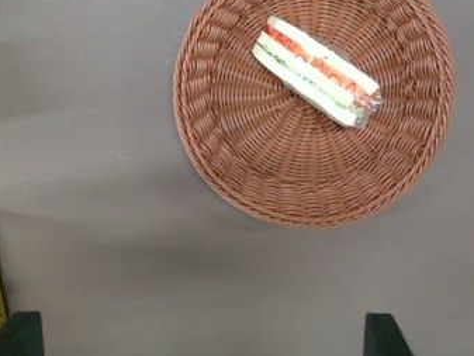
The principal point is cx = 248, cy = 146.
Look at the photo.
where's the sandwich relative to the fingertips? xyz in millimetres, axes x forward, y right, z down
(361, 78, -122)

